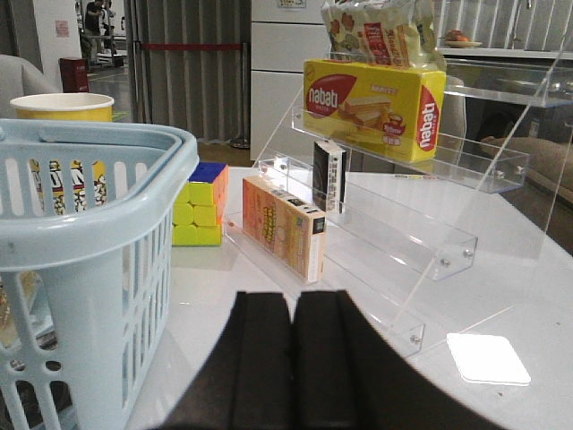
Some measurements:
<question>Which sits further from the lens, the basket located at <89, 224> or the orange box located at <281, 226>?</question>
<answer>The orange box.</answer>
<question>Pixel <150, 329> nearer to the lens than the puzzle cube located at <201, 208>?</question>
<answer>Yes.</answer>
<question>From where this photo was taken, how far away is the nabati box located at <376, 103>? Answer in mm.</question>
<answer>478 millimeters.</answer>
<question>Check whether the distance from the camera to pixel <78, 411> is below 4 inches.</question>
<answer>No.</answer>
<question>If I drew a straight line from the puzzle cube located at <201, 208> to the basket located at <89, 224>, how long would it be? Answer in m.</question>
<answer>0.355 meters.</answer>
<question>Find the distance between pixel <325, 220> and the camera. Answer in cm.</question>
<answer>47.7 centimeters.</answer>
